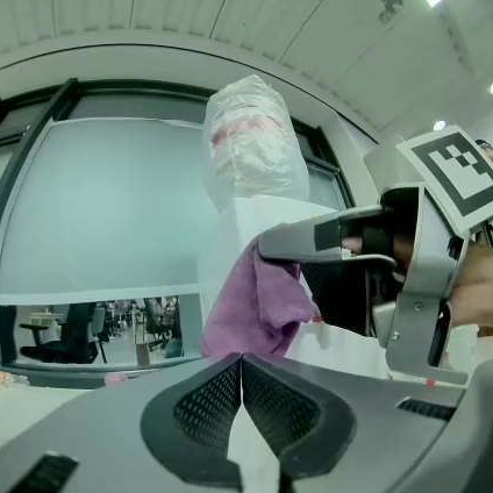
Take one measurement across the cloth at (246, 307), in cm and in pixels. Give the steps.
Actual span ≈ 7.9 cm
Edges: (219, 293), (296, 334)
Span in pixels = √((296 − 219)² + (334 − 293)²) = 87 px
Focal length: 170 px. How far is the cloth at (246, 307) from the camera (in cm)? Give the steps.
Distance = focal length × actual span / span in pixels = 170 × 7.9 / 87 = 15.4 cm
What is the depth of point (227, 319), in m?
0.16
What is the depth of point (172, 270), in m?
0.82
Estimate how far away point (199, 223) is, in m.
0.93
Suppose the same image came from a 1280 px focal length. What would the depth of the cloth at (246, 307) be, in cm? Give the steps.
Distance = focal length × actual span / span in pixels = 1280 × 7.9 / 87 = 116.2 cm
